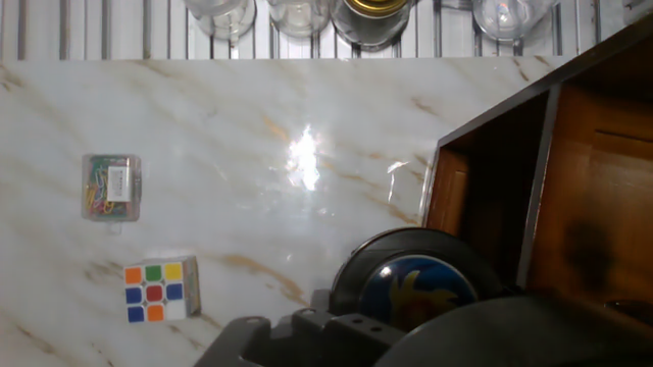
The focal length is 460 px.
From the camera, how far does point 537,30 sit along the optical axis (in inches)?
20.49

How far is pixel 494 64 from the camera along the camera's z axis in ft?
1.69

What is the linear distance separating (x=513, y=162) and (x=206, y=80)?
0.34m

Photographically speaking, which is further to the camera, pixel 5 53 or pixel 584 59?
pixel 5 53

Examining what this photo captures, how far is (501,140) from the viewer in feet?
1.29

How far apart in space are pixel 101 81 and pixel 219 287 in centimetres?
25.7

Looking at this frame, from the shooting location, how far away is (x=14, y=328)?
0.49 m

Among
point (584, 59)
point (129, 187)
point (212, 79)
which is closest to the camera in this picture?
point (584, 59)

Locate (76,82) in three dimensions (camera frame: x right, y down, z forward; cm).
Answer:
(-27.7, -11.2, 50.0)

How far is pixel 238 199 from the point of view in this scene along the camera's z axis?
1.641ft

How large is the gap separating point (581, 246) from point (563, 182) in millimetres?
33

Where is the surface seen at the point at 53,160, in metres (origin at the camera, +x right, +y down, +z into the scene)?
(-0.299, -0.027, 0.495)

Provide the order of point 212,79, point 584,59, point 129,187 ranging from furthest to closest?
point 212,79
point 129,187
point 584,59

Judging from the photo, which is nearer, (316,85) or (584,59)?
(584,59)

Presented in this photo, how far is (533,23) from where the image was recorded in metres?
0.51

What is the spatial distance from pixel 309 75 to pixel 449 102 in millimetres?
158

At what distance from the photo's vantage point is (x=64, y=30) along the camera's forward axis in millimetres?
502

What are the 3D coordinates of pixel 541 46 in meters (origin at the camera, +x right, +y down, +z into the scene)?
(0.234, -0.156, 0.520)

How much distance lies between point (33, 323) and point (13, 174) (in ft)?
0.52

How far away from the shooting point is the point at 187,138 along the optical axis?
19.74 inches

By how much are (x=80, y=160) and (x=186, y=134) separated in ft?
0.38

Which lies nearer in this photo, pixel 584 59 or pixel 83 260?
pixel 584 59

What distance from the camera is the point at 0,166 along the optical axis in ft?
1.62
